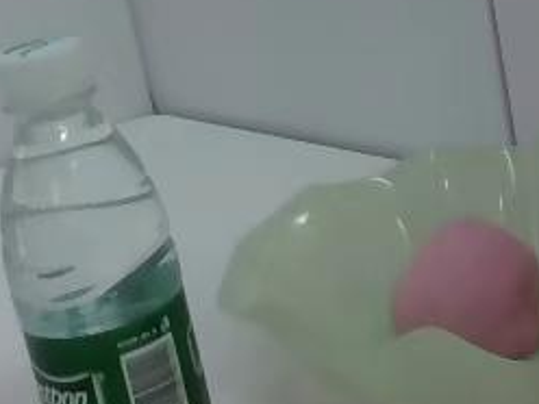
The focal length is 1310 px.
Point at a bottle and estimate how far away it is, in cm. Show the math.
Pixel: (98, 311)
Opposite edges: (16, 308), (178, 267)
Size in pixels = √((178 − 16)² + (308 − 267)²) = 167 px
True size ≈ 5.7 cm
Distance from the camera = focal length × true size ÷ size in pixels = 1310 × 5.7 ÷ 167 = 44.7 cm
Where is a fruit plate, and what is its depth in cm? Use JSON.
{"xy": [311, 279], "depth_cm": 58.5}
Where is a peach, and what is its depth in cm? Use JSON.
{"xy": [474, 279], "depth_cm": 52.7}
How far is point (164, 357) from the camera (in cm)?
45.7
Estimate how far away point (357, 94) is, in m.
0.850
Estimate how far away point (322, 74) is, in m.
0.875
